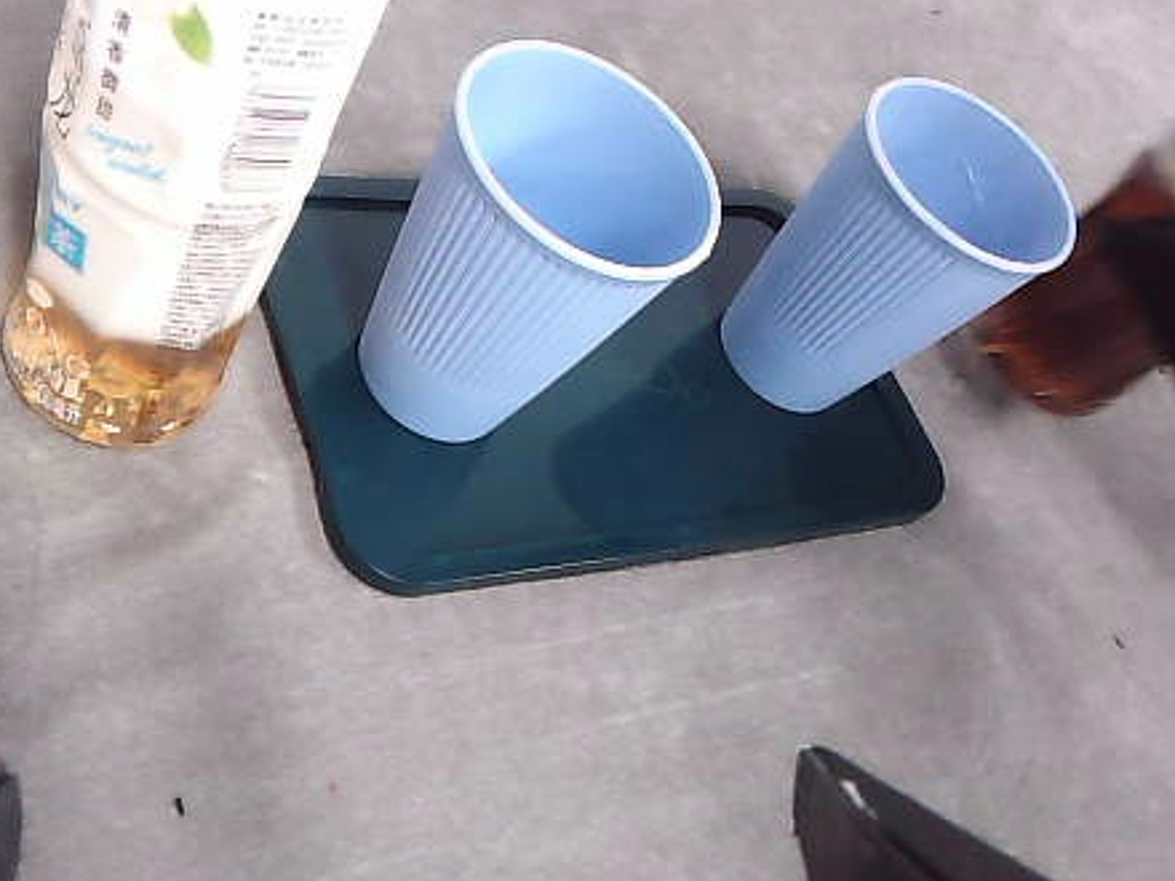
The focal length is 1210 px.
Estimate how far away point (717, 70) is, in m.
0.576
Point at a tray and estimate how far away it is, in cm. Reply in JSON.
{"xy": [647, 457], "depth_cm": 43.5}
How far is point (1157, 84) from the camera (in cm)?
75.7
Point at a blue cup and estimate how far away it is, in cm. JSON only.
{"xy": [898, 270], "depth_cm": 40.3}
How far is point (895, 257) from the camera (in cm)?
40.0
